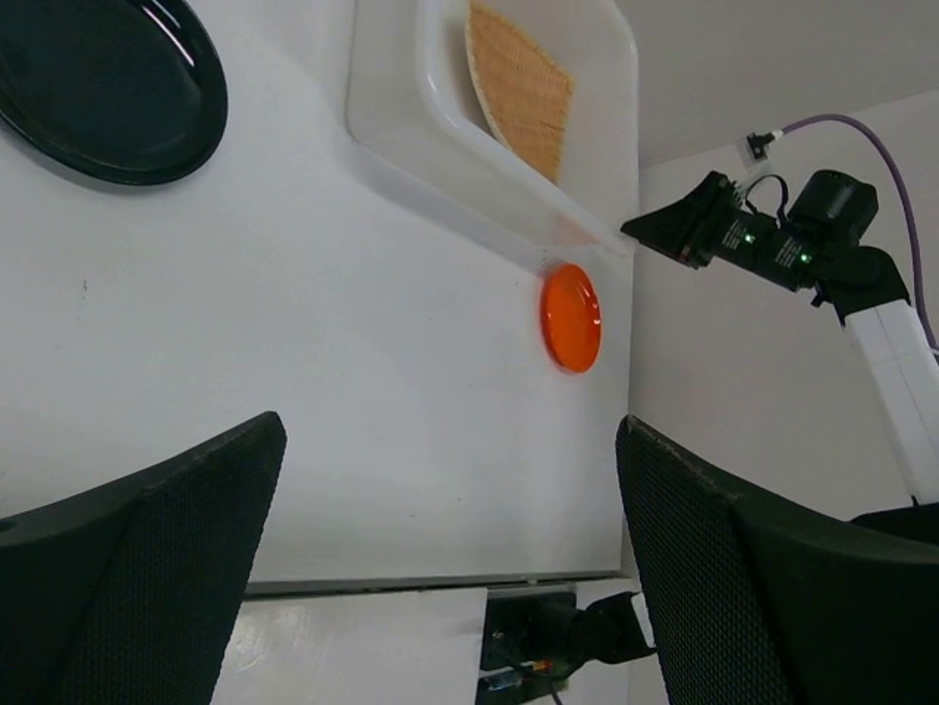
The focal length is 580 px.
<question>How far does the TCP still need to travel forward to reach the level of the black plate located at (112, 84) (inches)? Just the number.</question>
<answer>10.4</answer>
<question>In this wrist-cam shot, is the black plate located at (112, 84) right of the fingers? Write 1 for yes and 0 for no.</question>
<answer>0</answer>
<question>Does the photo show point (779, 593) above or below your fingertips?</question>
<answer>below</answer>
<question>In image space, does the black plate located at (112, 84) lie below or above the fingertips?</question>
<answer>above</answer>
